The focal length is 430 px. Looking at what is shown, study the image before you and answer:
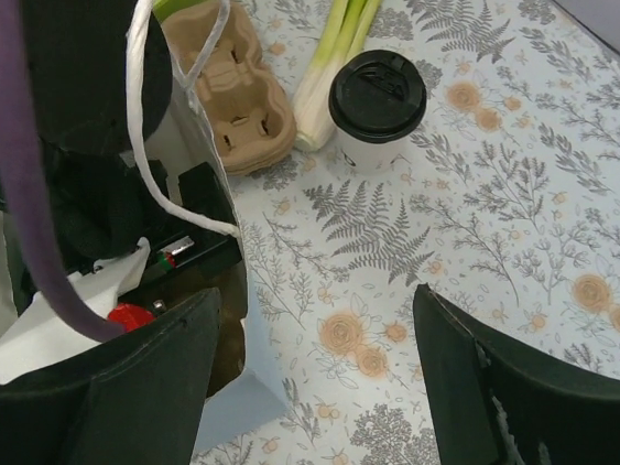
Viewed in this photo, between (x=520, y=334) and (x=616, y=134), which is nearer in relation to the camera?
(x=520, y=334)

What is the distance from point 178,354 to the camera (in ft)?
0.353

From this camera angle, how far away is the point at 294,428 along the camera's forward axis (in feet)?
1.379

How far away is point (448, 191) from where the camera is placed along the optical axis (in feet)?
1.581

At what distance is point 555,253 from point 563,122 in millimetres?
161

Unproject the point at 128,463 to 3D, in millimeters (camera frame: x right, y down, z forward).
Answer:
(-34, 43, 80)

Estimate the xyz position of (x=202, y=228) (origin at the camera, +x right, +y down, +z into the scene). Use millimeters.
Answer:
(-55, -2, 222)

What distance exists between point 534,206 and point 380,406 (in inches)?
10.73

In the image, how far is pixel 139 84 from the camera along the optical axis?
0.452 ft

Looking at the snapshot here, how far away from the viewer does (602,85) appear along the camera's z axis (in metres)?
0.508

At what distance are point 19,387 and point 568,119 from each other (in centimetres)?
57.6

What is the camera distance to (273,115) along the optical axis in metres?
0.458

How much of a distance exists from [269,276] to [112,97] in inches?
13.49

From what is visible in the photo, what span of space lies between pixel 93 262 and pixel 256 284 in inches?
10.18

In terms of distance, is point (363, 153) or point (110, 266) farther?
point (363, 153)

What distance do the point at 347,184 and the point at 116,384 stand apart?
430 millimetres

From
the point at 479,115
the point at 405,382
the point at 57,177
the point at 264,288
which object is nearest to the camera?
the point at 57,177

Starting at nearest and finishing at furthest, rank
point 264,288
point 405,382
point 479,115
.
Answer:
1. point 405,382
2. point 264,288
3. point 479,115

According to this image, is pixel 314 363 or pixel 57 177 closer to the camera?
pixel 57 177

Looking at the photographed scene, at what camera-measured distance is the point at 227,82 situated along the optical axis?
46.2cm

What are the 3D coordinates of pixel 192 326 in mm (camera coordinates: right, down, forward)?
(-32, 26, 118)

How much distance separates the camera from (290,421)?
0.422 m

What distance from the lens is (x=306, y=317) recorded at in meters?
0.451
